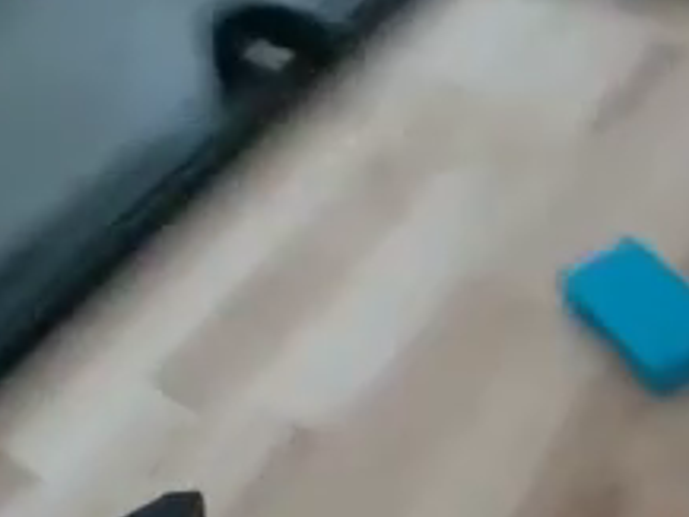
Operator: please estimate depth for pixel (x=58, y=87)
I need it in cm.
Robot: 241.8 centimetres, roughly.
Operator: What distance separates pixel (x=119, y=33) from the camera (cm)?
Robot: 254.4 centimetres or so.
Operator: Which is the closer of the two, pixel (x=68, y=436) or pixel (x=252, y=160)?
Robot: Pixel (x=68, y=436) is nearer.
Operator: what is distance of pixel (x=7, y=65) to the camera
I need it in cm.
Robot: Pixel (x=7, y=65) sits about 254.0 centimetres away.
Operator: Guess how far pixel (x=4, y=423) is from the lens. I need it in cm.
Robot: Close to 41.8 centimetres.
